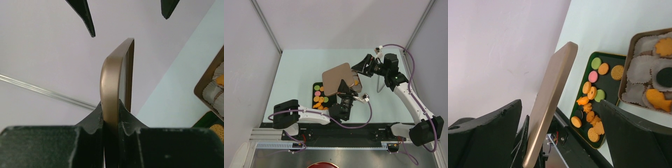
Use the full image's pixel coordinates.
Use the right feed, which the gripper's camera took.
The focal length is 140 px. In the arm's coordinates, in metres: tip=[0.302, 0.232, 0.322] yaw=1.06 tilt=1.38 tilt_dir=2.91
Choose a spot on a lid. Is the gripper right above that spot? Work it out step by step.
Lid: pixel (553, 94)
Where the gripper would land: (668, 116)
Gap right in the picture ~ -0.019 m
Gap up in the picture ~ 0.011 m
Picture right, in the arm's axes = (cos(yaw), sin(yaw)) = (cos(1.06), sin(1.06)) = (0.489, 0.872)
Picture up, in the arm's axes = (-sin(yaw), cos(yaw)) = (-0.872, 0.489)
Move = gap right * picture right + gap up * picture up = -0.019 * (0.489, 0.872) + 0.011 * (-0.872, 0.489) = (-0.019, -0.011) m
Target = tip + move = (0.302, 0.232) + (-0.019, -0.011) = (0.283, 0.221) m
Length of the move = sqrt((-0.019)**2 + (-0.011)**2) = 0.022 m
Lined up (within 0.02 m)? 0.022 >= 0.02, so no
